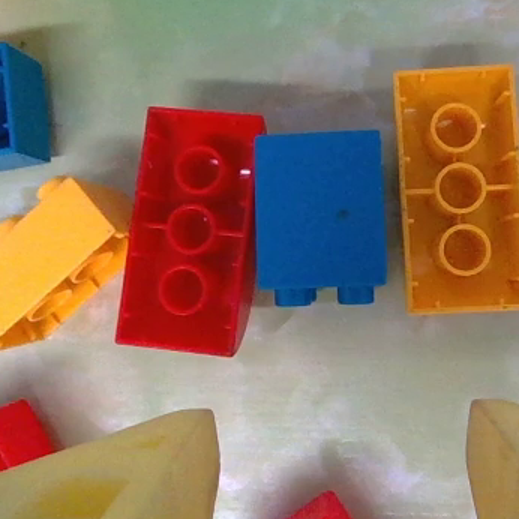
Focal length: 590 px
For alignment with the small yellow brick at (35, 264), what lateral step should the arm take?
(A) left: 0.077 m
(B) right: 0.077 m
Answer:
A
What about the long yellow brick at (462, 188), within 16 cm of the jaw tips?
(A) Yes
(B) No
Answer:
A
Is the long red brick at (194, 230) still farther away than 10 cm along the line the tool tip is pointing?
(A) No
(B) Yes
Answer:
A
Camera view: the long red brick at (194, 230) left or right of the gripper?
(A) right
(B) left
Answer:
B
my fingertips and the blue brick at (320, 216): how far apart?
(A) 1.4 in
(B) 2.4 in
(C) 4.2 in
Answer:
B
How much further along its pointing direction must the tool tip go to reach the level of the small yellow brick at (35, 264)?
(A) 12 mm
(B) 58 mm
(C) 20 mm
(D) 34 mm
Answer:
B
